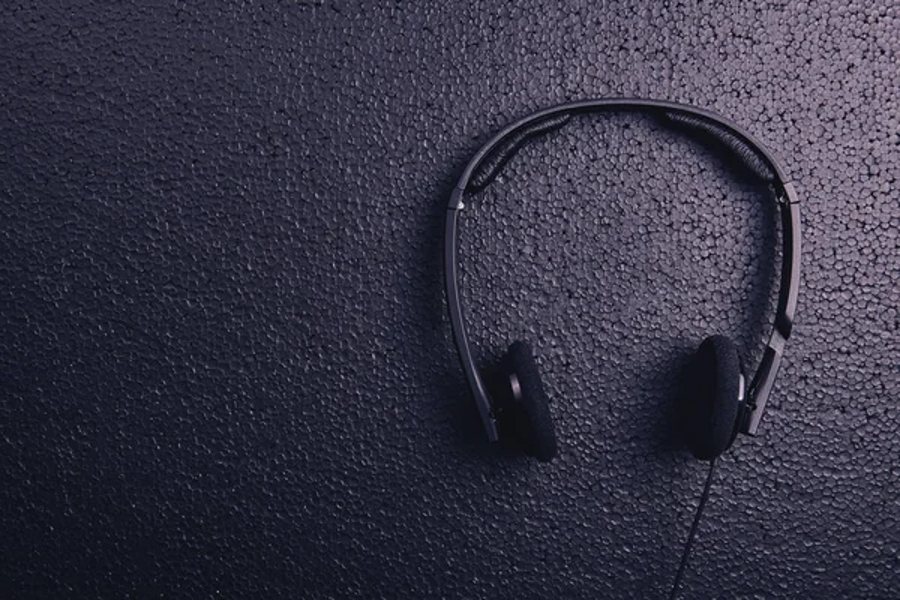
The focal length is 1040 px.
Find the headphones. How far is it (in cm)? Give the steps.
Position in the image: (711, 360)
Opposite edges: (453, 192), (774, 381)
Apparent span = √((774 - 453)² + (381 - 192)²) = 373 px
Actual span ≈ 15.8 cm
Distance from the camera = focal length · actual span / apparent span = 1040 · 15.8 / 373 = 44.1 cm
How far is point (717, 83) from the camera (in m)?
0.48
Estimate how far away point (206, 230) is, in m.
0.48
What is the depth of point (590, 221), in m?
0.48
